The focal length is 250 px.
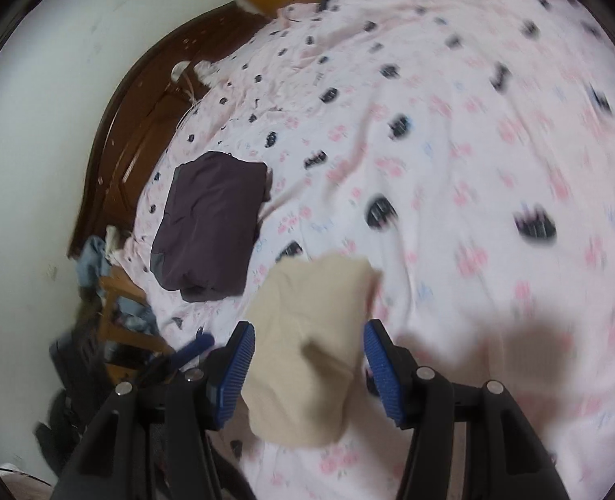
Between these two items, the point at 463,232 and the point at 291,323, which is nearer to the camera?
the point at 463,232

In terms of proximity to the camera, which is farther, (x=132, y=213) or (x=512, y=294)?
(x=132, y=213)

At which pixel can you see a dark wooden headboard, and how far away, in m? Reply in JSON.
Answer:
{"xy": [124, 121], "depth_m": 0.903}

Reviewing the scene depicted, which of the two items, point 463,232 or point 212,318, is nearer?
point 463,232

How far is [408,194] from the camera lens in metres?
0.194

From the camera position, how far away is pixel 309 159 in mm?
315

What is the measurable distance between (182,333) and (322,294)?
31.8 cm

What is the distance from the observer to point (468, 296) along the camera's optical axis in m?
0.129

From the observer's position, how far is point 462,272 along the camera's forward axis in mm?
137

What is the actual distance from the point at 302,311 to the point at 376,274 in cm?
6.0

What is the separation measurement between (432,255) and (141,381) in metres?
0.280

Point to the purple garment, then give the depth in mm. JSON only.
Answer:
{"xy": [213, 227], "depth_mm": 294}

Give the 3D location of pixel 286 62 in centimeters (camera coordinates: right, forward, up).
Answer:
(-5.7, 55.3, 52.2)

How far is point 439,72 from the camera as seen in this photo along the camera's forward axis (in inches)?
8.33

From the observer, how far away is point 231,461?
0.204 meters

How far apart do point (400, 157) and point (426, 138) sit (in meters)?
0.033

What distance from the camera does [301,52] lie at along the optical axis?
509 millimetres

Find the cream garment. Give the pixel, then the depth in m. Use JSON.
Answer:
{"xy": [315, 333], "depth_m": 0.163}

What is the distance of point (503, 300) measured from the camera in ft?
0.370

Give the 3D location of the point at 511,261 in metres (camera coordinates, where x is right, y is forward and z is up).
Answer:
(0.126, 0.117, -0.006)
